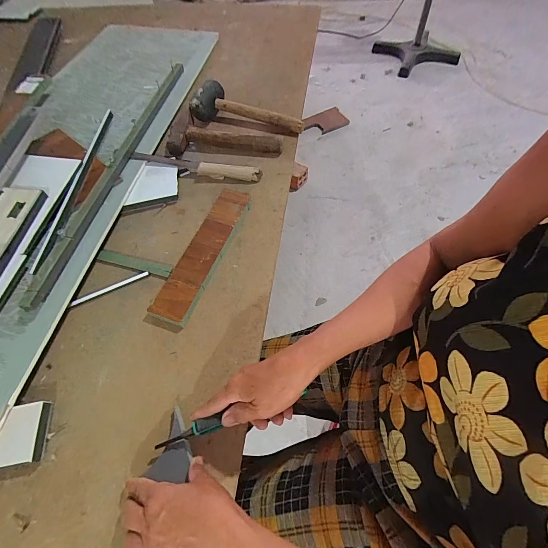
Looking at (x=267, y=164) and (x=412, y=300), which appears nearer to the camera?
(x=412, y=300)

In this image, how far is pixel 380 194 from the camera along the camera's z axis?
50.75 inches

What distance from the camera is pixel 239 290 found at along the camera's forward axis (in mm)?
500

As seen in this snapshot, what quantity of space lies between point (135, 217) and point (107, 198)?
61 millimetres

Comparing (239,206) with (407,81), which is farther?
(407,81)

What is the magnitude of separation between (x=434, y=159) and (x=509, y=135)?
339mm

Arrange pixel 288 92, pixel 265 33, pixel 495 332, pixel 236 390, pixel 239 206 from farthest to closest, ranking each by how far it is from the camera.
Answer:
pixel 265 33, pixel 288 92, pixel 239 206, pixel 236 390, pixel 495 332

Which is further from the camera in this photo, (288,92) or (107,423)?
(288,92)

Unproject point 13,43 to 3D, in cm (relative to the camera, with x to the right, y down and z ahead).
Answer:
(-75.7, -67.0, 90.4)

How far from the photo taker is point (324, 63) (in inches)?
68.76

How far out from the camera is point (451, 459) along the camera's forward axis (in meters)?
0.246

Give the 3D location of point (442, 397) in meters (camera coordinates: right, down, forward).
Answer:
(0.140, 0.103, 0.260)

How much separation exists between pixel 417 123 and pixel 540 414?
1.554 meters

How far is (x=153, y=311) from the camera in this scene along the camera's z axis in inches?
18.46

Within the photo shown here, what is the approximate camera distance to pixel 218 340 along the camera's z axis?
45.4 cm

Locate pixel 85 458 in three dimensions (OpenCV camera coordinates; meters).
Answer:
(-0.234, 0.229, 0.386)

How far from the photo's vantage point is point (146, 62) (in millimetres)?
786

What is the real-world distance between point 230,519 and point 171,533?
0.057m

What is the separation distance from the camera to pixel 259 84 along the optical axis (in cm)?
77.4

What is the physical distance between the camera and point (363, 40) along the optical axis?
1.784 m

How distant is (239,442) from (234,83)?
0.803 meters

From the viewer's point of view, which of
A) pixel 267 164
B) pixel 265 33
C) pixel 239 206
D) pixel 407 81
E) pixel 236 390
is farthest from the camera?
pixel 407 81

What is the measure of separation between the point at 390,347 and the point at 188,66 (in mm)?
824
